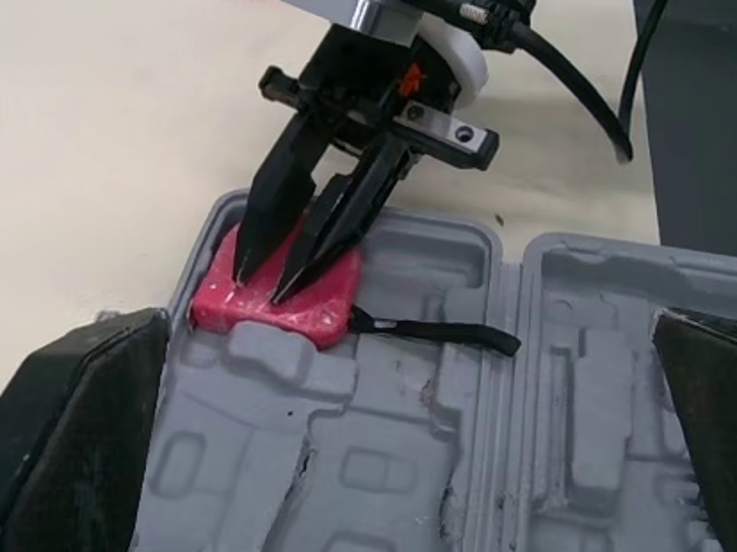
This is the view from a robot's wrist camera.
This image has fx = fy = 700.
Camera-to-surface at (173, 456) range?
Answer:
9.2 inches
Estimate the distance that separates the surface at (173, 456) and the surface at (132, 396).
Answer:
6.3 inches
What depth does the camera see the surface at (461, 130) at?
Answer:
9.7 inches
